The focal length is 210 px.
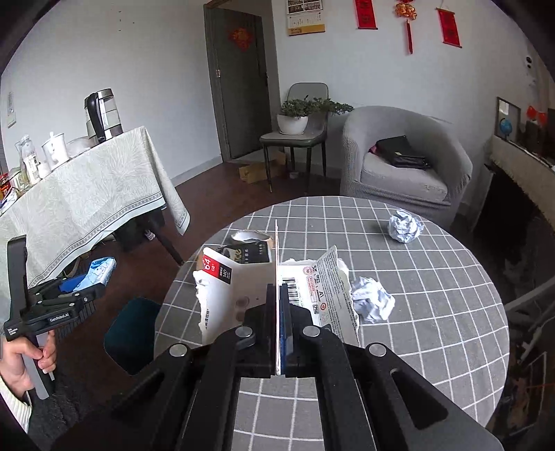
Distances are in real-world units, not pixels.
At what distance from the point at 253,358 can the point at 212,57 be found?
2635 millimetres

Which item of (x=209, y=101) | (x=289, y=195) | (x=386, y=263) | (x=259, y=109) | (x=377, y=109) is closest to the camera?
(x=386, y=263)

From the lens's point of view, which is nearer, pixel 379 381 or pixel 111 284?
pixel 379 381

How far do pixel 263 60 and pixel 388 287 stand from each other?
120.48 inches

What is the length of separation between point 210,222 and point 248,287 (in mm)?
1312

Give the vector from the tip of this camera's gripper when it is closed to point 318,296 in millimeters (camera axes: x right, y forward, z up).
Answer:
(26, 2, -4)

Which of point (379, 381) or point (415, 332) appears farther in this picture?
point (415, 332)

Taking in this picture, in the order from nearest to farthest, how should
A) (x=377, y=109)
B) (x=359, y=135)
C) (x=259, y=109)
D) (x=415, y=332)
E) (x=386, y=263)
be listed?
(x=415, y=332), (x=386, y=263), (x=359, y=135), (x=377, y=109), (x=259, y=109)

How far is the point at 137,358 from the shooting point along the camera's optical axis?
1.676 feet

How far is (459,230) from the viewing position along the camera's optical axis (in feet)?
3.493

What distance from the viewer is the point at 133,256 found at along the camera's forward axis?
1.133m

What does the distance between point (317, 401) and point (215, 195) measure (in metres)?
1.701

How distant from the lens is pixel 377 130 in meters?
1.173

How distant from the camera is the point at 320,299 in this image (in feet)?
0.425

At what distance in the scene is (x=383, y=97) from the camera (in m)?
1.145

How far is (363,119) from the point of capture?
105.5 cm

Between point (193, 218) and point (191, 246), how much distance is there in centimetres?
33.9

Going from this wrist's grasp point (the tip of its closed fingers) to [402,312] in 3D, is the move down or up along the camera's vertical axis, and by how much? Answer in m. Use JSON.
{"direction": "down", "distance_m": 0.055}

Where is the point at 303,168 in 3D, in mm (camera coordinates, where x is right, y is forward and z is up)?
(239, 1853, 587)

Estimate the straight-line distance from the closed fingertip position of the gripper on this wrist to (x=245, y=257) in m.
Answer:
0.150

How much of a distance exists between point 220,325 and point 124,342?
0.639m

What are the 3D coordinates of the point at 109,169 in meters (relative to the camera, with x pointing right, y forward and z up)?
(-0.521, 0.486, 0.200)

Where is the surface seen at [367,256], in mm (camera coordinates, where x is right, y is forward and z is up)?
(129, 284, -32)

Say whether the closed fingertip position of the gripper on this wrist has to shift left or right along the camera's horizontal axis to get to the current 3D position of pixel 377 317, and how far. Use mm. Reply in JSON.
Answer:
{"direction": "right", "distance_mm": 94}

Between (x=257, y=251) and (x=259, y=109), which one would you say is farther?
(x=259, y=109)

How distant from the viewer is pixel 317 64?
4.067 feet

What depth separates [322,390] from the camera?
5.0cm
